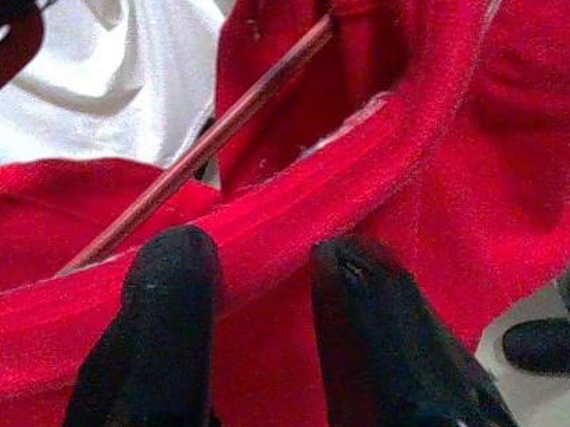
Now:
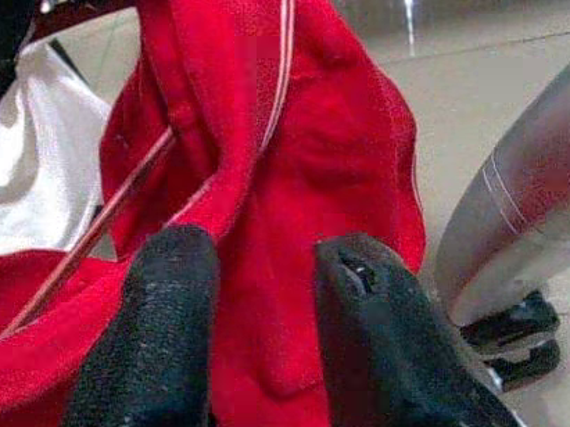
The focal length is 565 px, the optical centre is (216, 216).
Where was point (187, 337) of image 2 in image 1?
on the gripper
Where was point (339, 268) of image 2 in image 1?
on the gripper
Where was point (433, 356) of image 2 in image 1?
on the gripper
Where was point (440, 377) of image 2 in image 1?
on the gripper
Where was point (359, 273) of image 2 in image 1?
on the gripper
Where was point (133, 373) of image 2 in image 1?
on the gripper
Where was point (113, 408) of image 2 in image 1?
on the gripper
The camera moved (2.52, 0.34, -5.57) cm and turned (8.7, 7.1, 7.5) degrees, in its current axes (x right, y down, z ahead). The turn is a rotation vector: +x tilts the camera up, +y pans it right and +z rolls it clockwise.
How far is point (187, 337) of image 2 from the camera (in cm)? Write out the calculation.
Same point in image 1: it moves with the camera, so can't triangulate
Depth by eye ≈ 6.9 cm
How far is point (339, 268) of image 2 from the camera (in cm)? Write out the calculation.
Same point in image 1: it moves with the camera, so can't triangulate
Depth by eye ≈ 8.2 cm
